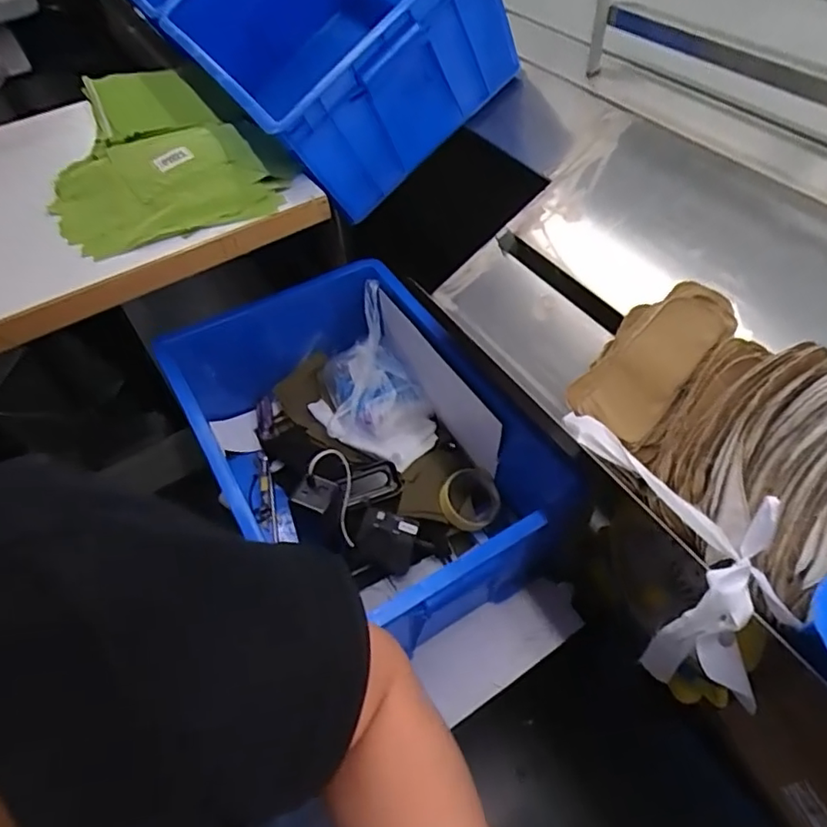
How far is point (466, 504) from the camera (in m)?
0.80
